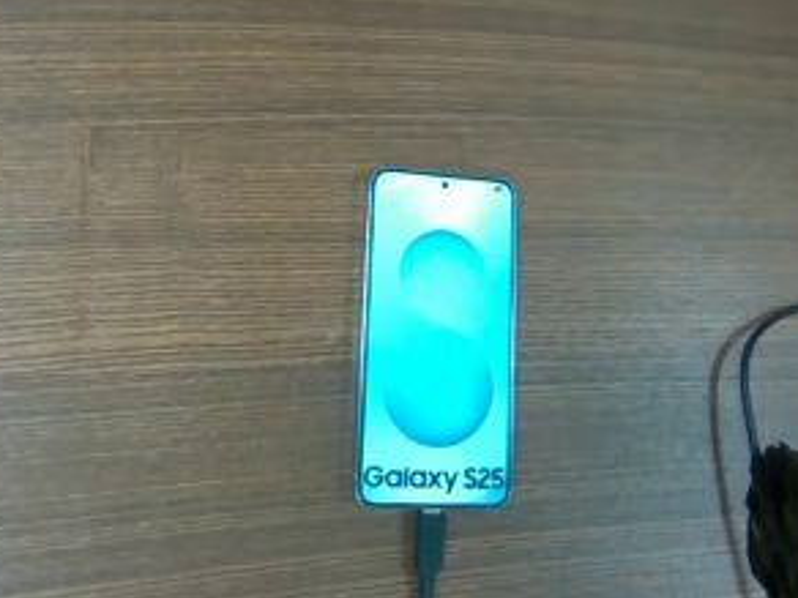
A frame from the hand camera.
the phone @ x=441, y=230 range from camera - 40 centimeters.
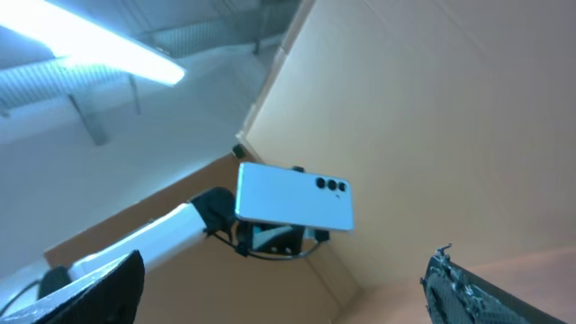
the phone @ x=284, y=196 range from camera - 35 centimeters.
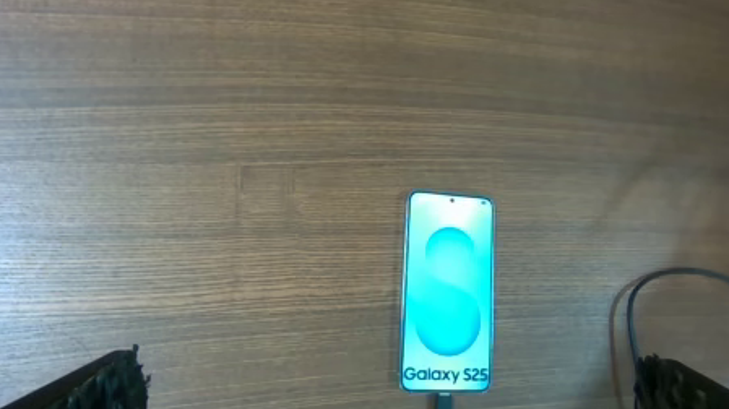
the phone @ x=448, y=254 range from camera - 40 centimeters.
